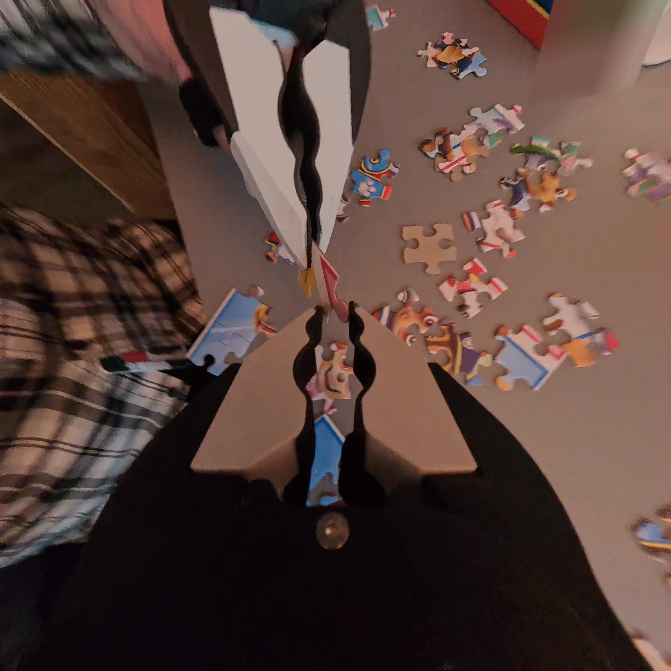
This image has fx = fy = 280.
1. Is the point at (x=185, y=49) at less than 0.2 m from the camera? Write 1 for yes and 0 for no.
1
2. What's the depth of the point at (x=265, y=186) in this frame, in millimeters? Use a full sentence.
In this image, the depth of the point at (x=265, y=186) is roughly 130 mm.
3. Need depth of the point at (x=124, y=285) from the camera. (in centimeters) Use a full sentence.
The camera is separated from the point at (x=124, y=285) by 31.4 cm.
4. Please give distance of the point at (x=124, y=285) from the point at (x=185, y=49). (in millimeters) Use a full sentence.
distance from the point at (x=124, y=285) to the point at (x=185, y=49) is roughly 277 mm
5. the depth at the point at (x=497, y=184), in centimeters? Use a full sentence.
Measured from the camera, the point at (x=497, y=184) is 23.5 cm away.
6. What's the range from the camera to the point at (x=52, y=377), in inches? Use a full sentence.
From the viewpoint of this photo, the point at (x=52, y=377) is 8.8 in away.
